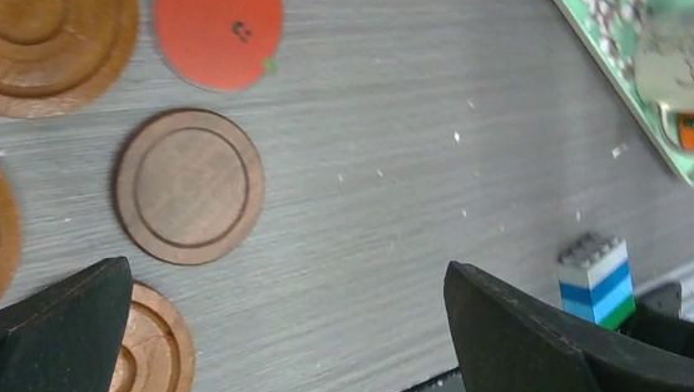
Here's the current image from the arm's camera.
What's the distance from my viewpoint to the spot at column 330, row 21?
Roughly 352 mm.

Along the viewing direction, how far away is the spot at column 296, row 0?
Roughly 336 mm.

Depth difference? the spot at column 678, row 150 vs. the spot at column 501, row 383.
Roughly 458 mm.

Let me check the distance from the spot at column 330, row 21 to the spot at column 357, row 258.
Roughly 162 mm.

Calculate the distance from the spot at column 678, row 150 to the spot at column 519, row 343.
Roughly 557 mm.

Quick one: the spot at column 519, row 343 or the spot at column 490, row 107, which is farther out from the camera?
The spot at column 490, row 107.

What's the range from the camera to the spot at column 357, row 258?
Roughly 386 mm.

